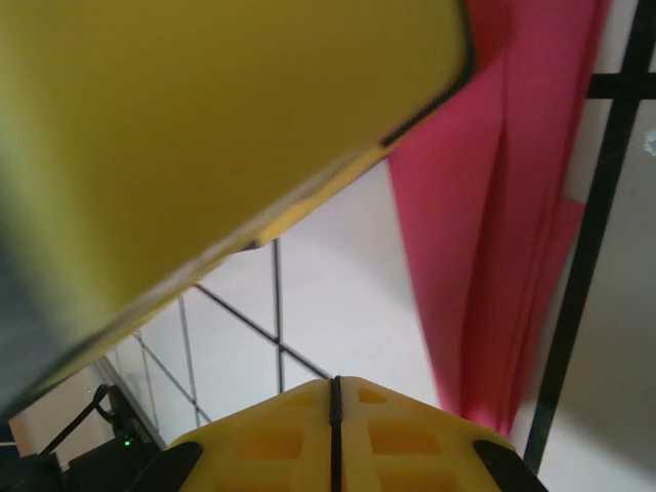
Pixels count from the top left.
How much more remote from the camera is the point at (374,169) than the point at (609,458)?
28 mm.
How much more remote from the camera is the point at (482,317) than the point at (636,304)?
23 mm.
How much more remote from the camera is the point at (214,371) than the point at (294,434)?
162 mm.
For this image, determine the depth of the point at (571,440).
87 mm.
